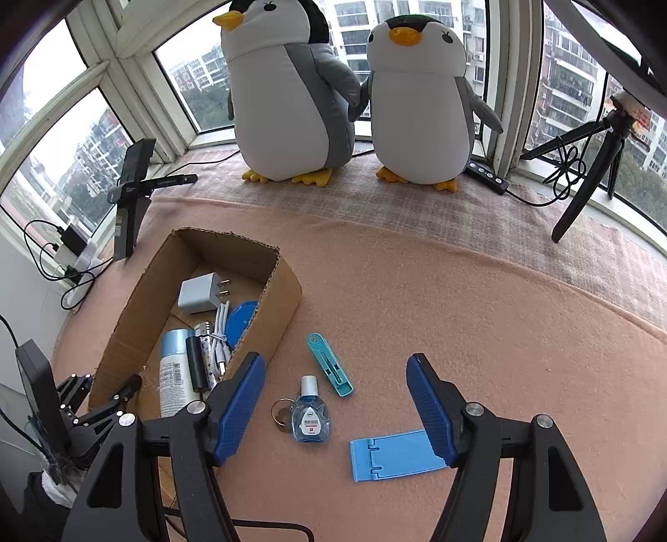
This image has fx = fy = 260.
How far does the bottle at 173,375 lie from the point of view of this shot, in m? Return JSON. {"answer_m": 0.191}
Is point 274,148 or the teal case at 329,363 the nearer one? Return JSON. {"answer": "teal case at 329,363"}
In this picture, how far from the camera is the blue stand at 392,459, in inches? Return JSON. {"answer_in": 6.3}
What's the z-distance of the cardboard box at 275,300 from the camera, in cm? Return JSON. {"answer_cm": 20.1}
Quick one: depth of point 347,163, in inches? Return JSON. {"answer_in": 13.7}
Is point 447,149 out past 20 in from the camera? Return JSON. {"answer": false}
